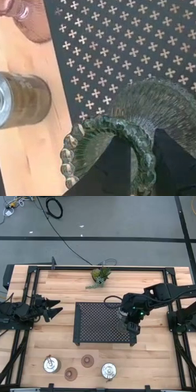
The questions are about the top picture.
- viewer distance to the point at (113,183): 63 millimetres
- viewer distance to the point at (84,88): 224 millimetres
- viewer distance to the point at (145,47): 205 millimetres
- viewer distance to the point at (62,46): 230 millimetres
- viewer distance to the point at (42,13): 357 millimetres
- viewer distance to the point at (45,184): 399 millimetres
